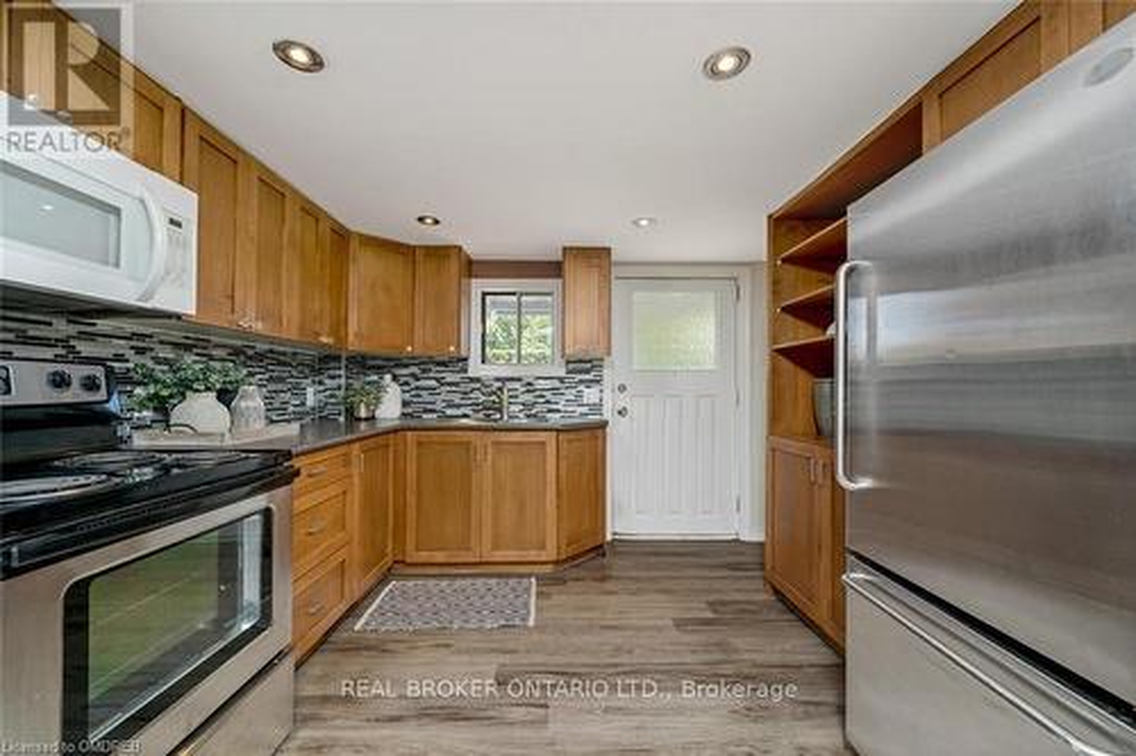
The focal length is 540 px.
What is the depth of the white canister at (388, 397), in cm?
368.9
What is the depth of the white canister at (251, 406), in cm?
229.7
